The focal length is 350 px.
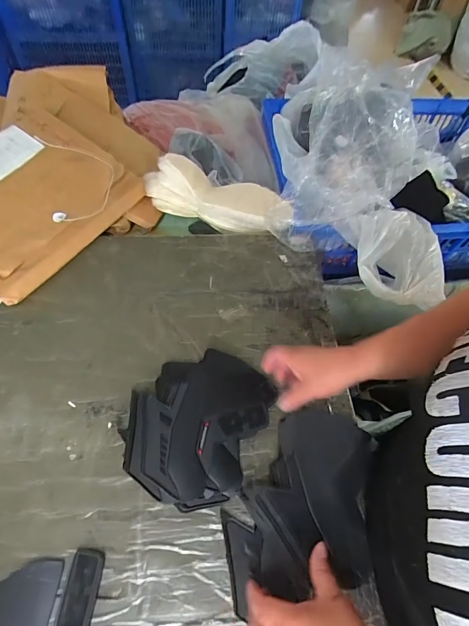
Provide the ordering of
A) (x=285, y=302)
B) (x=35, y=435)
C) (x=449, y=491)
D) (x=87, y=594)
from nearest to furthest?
(x=449, y=491) < (x=87, y=594) < (x=35, y=435) < (x=285, y=302)

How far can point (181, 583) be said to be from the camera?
0.405m

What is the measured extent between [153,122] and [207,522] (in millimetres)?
903

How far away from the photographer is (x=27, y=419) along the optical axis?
1.605ft

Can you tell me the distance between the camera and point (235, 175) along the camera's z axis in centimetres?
79.4

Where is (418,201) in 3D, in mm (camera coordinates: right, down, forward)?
(364, -220, 691)

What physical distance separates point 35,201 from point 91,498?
0.518m

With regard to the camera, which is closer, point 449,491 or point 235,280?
point 449,491

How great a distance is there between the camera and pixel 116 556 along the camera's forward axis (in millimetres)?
414

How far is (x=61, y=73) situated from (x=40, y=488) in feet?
2.652

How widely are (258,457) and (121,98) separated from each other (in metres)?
2.502

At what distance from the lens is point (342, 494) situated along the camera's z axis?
0.443 metres

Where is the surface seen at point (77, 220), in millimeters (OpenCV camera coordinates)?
(-281, -164, 624)

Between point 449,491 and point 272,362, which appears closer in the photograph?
point 449,491

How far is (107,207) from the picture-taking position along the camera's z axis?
2.148 ft

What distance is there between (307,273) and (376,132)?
0.269 m

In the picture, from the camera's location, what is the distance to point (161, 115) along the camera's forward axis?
2.984 feet

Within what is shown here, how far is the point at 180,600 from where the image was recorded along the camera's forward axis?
0.397 meters

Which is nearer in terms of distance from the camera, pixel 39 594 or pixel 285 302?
pixel 39 594

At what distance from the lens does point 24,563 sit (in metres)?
0.407

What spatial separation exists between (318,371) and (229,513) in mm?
212

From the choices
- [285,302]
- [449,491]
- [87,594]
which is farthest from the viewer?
[285,302]

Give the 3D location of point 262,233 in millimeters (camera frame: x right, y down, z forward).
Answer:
(55, -159, 697)
